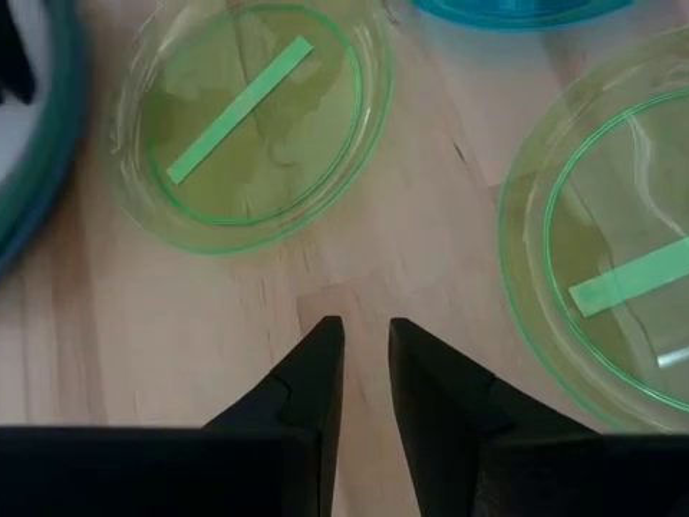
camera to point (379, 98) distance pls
21.5 cm
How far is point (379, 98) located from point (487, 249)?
8.6 cm
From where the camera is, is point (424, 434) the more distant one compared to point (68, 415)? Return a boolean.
false
